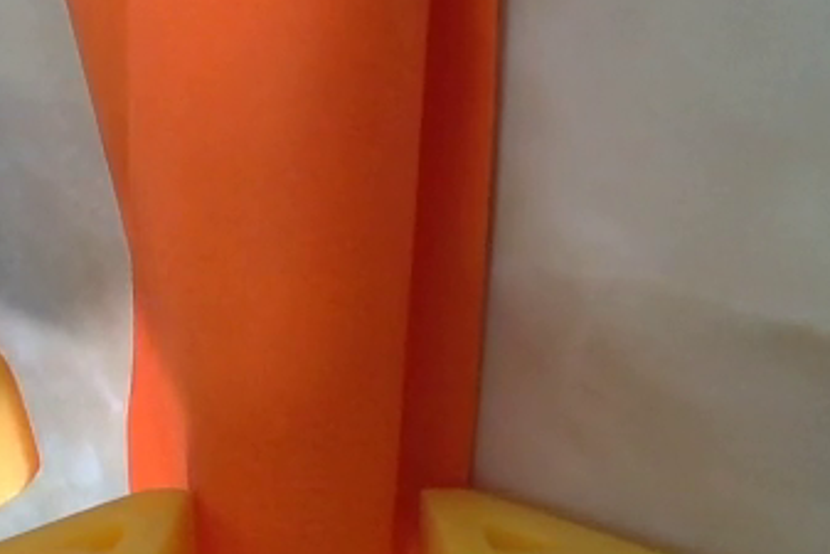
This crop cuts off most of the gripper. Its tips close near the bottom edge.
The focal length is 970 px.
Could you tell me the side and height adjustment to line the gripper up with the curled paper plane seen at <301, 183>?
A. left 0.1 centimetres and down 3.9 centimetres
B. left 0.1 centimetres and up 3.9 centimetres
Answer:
B
